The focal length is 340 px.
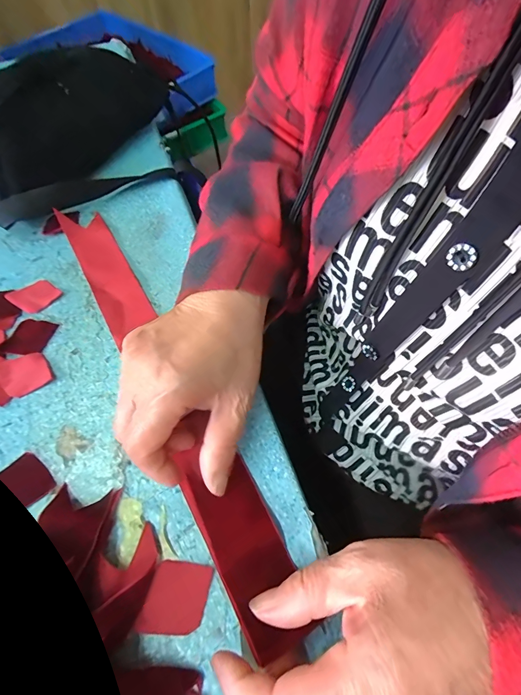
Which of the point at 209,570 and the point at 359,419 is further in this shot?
the point at 359,419

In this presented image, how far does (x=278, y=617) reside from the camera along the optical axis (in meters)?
0.17

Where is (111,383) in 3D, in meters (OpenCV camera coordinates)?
(-0.116, 0.028, 0.267)

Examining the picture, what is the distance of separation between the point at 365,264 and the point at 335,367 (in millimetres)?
125

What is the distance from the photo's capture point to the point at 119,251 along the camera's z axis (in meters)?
0.33

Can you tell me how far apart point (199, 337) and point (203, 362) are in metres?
0.02

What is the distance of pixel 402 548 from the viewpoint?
0.557 ft

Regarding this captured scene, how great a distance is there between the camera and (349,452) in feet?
1.00

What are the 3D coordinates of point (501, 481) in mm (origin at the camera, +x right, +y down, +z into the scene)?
(102, 57, 146)

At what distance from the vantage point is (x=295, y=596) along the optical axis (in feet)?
0.55

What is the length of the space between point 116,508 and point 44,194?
30.1 centimetres

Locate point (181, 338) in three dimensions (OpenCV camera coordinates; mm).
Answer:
(-46, -5, 199)

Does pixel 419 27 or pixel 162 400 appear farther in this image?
pixel 162 400

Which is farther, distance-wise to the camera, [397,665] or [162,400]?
[162,400]

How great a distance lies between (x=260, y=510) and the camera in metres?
0.21

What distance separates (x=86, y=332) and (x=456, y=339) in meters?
0.27

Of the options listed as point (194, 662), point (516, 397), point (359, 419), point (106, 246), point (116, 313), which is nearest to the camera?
point (516, 397)

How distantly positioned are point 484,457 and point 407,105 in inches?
6.45

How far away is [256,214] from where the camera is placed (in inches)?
9.39

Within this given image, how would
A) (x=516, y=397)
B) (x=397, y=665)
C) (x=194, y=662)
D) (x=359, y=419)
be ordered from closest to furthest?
1. (x=397, y=665)
2. (x=516, y=397)
3. (x=194, y=662)
4. (x=359, y=419)

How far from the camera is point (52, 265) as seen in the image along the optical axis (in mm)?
327

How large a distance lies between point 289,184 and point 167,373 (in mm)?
157

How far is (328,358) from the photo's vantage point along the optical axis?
1.037 feet
